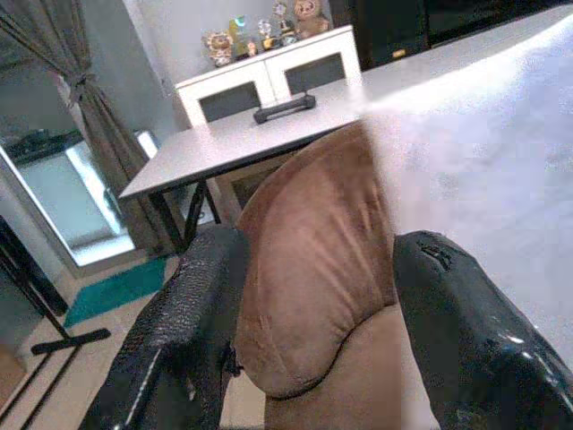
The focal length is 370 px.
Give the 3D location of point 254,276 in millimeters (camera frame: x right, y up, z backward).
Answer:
(-63, -102, -605)

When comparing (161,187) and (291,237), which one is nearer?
(291,237)

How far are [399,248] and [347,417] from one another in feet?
1.85

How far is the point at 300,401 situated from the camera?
2.072 ft

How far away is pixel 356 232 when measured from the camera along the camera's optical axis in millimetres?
721

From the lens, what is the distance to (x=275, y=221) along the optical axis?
66.3 centimetres

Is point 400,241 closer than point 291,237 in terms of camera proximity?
Yes

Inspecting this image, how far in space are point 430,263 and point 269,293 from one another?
21.16 inches

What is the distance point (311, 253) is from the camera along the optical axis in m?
0.67

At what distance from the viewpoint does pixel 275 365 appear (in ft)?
1.94

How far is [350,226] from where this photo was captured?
0.72 m

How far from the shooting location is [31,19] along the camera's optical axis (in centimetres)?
137.1

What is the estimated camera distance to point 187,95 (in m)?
1.36

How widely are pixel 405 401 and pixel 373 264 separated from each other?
0.843ft

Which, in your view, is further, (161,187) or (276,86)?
(276,86)

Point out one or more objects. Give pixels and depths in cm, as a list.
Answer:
- white cabinet [269,72]: 137.2 cm

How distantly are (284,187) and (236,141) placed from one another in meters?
0.34

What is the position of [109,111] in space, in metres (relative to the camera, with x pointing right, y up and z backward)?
(-0.793, 0.449, -1.561)
